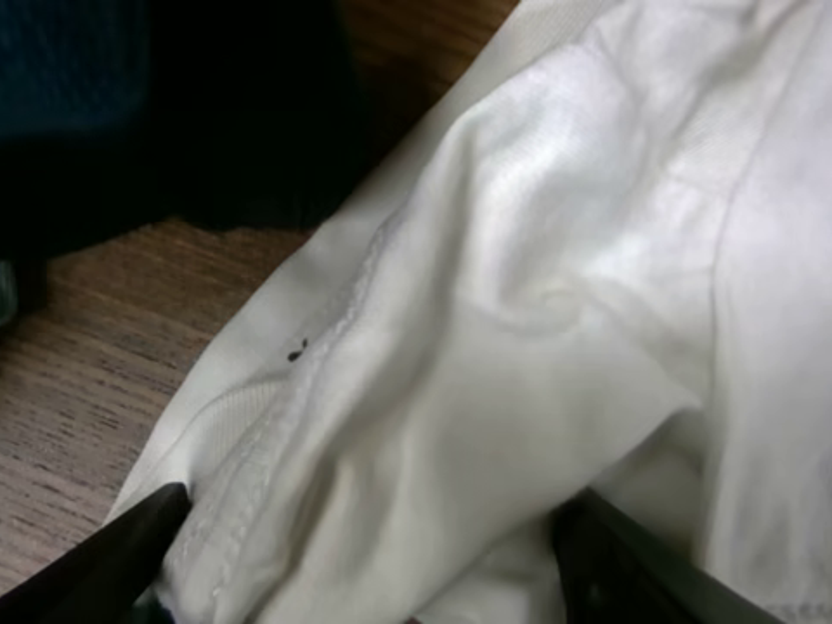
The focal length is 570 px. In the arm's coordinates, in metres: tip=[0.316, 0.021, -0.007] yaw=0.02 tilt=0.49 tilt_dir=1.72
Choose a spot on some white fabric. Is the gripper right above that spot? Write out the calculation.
White fabric: at (605, 300)
Spot straight below the gripper: (374, 512)
Error right in the image ≈ 0.039 m
Error up in the image ≈ 0.036 m
Image right, in the arm's axes = (cos(yaw), sin(yaw)) = (cos(0.02), sin(0.02)) = (1.000, 0.020)
Image up, in the arm's axes = (-sin(yaw), cos(yaw)) = (-0.020, 1.000)
Move = error right * image right + error up * image up = 0.039 * (1.000, 0.020) + 0.036 * (-0.020, 1.000) = (0.038, 0.037) m
Target = tip + move = (0.316, 0.021) + (0.038, 0.037) = (0.354, 0.058) m
Distance to move = sqrt(0.038^2 + 0.037^2) = 0.053 m
Lined up (within 0.02 m)? 0.053 >= 0.02, so no
